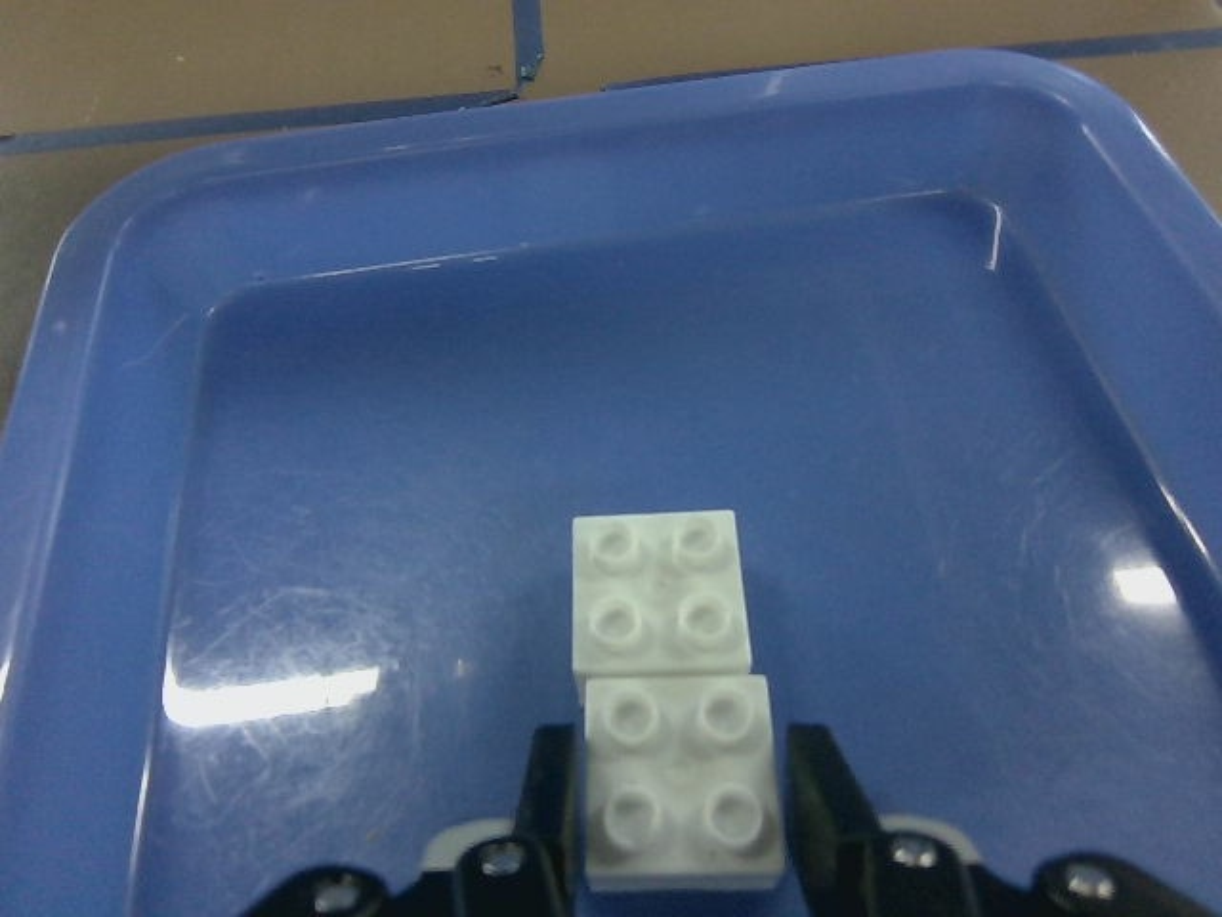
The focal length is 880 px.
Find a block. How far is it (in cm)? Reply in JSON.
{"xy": [680, 772], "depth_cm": 14.6}
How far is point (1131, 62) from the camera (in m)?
0.282
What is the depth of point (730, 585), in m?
0.165
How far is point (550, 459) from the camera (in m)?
0.205
